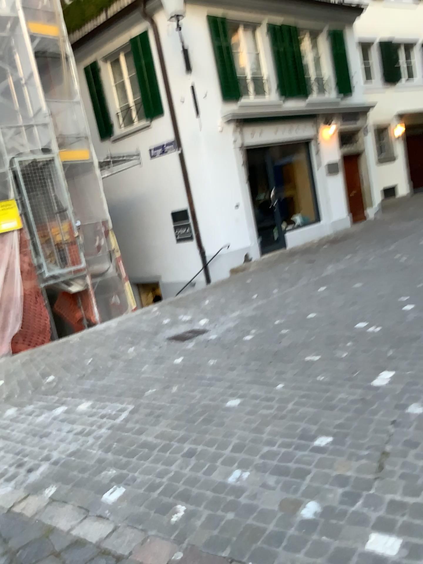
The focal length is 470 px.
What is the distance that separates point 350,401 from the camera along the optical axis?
2916 millimetres

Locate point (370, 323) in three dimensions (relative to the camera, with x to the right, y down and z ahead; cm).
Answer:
(147, 44, 432)

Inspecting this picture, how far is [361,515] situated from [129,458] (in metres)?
1.42

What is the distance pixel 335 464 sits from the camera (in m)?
2.30

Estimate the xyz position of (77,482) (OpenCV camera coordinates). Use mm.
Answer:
(-758, 1174, 2658)

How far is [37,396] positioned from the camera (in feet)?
13.9

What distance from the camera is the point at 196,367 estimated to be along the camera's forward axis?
4.16 metres

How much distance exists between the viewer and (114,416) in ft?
11.4

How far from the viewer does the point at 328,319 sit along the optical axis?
4.73 meters

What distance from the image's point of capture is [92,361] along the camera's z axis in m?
4.92

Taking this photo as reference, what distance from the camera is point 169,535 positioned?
208 centimetres

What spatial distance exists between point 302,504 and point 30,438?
217 cm

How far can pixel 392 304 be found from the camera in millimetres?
4746

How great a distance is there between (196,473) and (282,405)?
81 centimetres

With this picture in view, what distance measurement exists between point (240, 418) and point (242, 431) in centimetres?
17

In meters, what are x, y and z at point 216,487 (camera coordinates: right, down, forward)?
(0.03, 1.05, 2.34)

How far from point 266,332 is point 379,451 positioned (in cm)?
247
